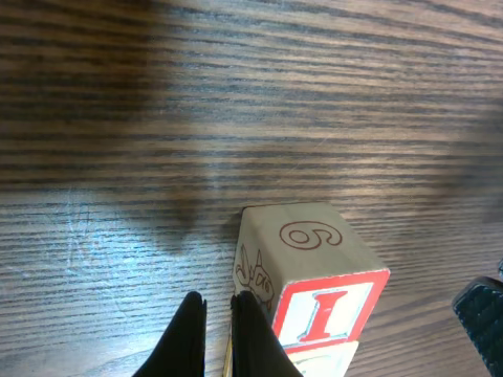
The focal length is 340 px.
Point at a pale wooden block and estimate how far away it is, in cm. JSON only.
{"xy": [310, 270], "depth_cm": 8.1}
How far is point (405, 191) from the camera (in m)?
0.115
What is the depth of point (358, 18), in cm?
8.0
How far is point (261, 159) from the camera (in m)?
0.094
